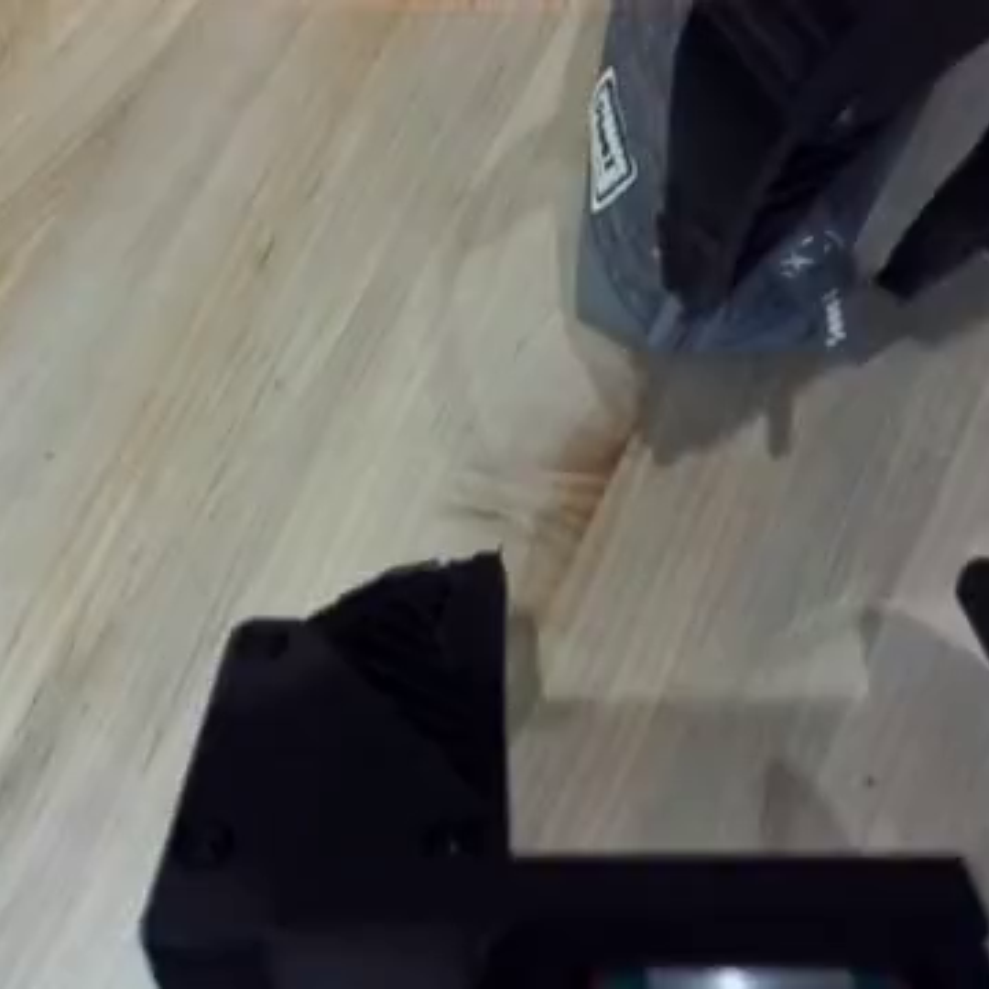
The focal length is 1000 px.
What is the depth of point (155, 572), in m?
0.326
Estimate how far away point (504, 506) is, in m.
0.318
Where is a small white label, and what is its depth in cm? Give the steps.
Location: (611, 160)
Edges: (614, 72), (614, 199)
Size in the image = 199 − 72 = 127 px
Real size ≈ 3.9 cm
Distance from the camera = focal length × real size / size in the image = 1000 × 3.9 / 127 = 30.7 cm
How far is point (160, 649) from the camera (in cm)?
31.9
